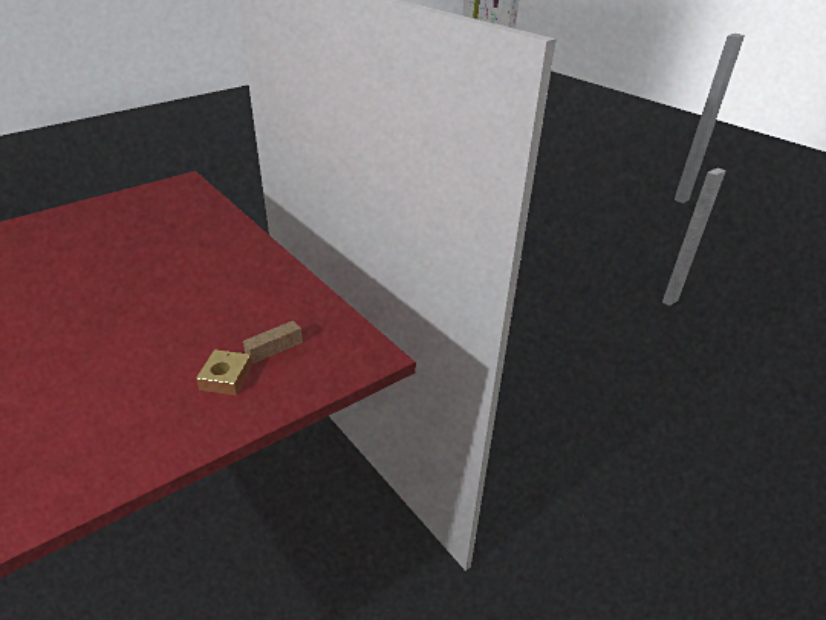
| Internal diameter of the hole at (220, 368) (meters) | 0.03 metres |
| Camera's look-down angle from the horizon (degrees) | 36 deg |
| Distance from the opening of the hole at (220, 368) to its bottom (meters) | 0.02 metres |
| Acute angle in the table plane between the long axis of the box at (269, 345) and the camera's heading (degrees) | 51 deg |
